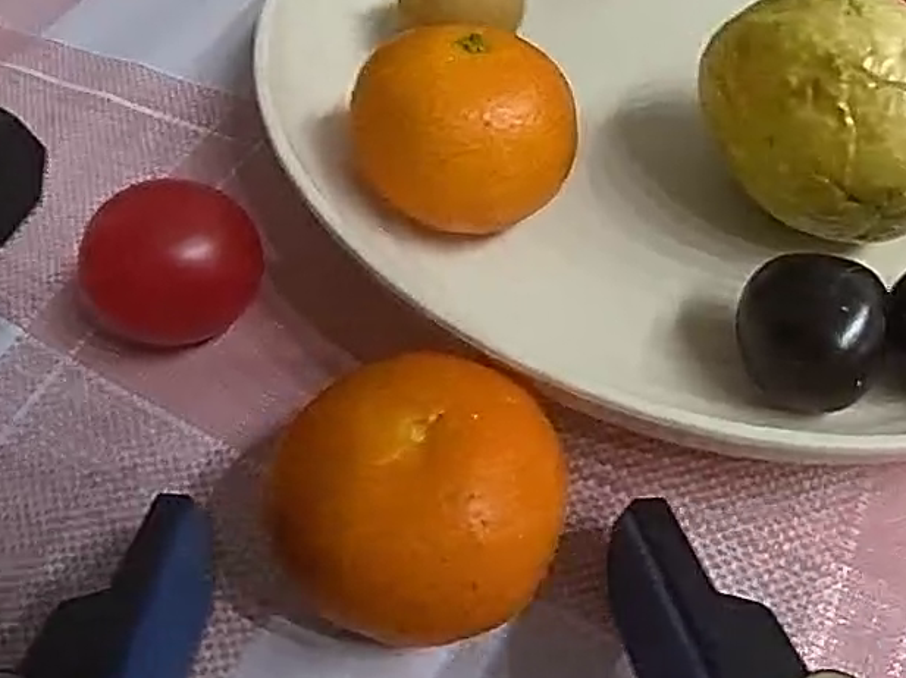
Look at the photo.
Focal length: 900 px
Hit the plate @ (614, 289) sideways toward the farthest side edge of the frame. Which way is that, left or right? Left
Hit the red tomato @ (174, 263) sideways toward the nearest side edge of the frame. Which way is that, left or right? Left
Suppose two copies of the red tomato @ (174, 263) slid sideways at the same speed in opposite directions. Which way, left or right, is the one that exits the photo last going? Right
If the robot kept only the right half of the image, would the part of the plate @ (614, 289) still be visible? Yes
